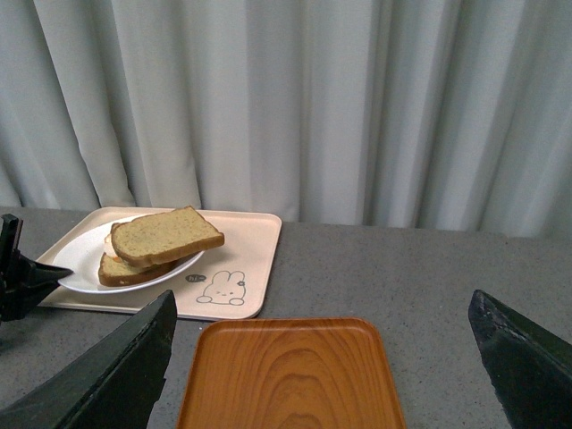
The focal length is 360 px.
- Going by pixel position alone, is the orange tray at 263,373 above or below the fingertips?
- Below.
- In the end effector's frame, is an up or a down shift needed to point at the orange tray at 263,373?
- Down.
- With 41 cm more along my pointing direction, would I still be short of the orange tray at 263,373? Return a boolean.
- False
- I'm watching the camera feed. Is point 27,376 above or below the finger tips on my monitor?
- Below.
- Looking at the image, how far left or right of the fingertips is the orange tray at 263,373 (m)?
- 0.035 m left.
